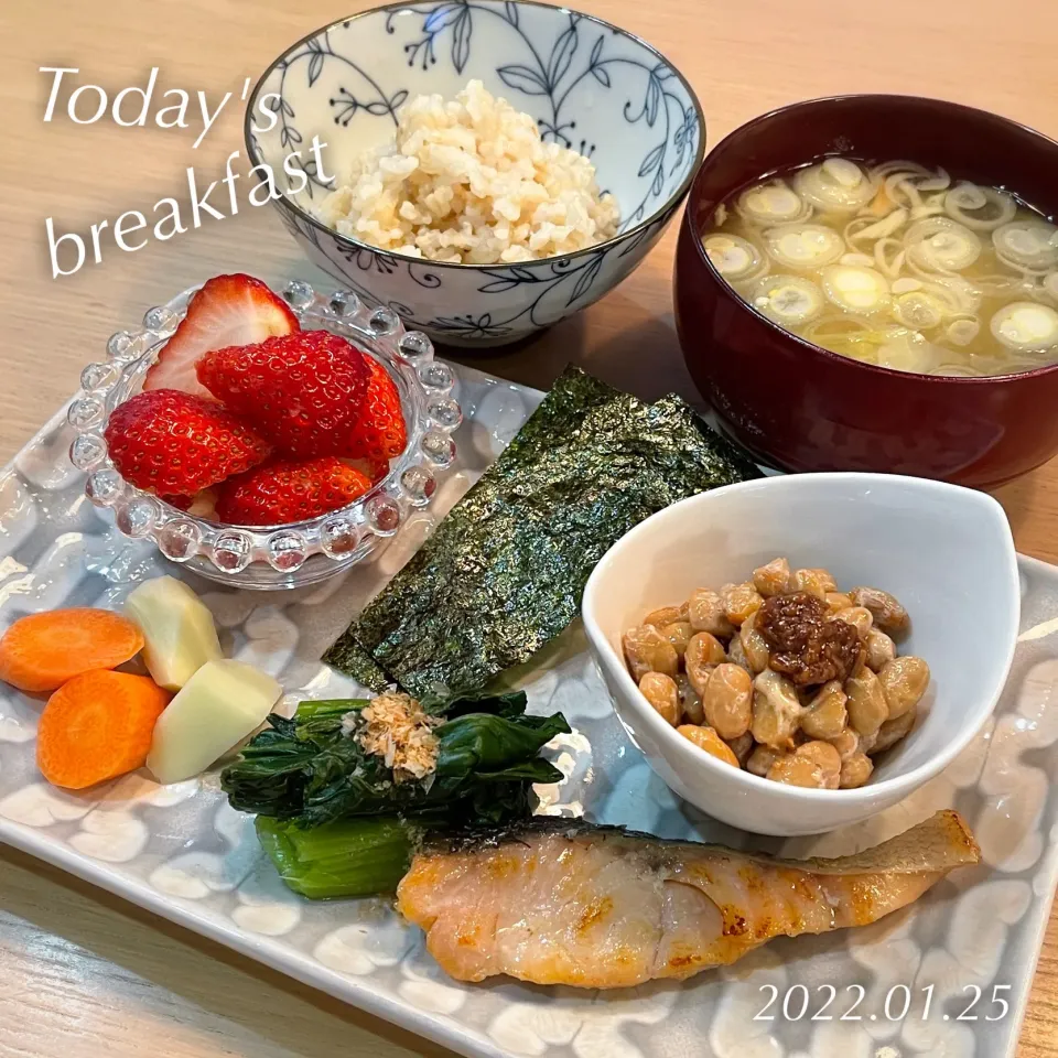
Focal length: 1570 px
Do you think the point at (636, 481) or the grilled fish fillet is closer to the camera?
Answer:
The grilled fish fillet.
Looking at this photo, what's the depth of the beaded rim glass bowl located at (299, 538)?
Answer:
372 millimetres.
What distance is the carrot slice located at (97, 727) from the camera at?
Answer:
351 millimetres.
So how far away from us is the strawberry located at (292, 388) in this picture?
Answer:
372 millimetres.
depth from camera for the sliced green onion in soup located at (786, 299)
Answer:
408 millimetres.
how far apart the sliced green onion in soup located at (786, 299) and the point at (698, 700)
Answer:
123 millimetres.
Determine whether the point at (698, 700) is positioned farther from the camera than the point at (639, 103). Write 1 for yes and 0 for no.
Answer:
0
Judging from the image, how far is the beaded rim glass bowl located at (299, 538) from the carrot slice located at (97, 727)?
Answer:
63 millimetres.
